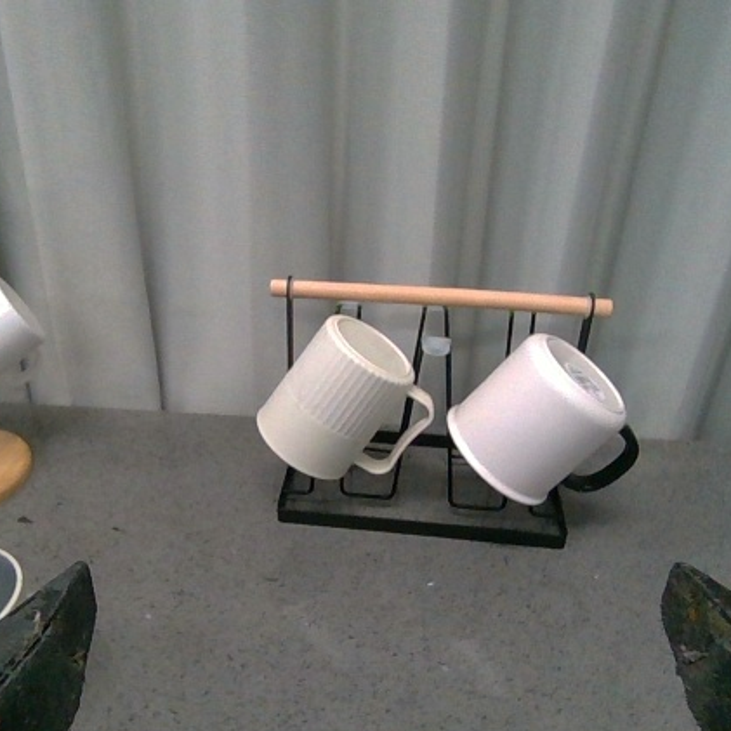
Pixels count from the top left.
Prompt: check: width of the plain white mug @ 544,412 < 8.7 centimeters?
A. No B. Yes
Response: A

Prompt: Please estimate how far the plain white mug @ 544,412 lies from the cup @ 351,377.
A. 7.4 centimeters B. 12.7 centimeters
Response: B

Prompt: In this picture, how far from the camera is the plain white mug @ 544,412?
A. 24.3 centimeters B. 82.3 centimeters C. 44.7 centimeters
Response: C

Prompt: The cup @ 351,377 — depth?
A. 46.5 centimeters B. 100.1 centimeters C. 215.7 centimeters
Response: A

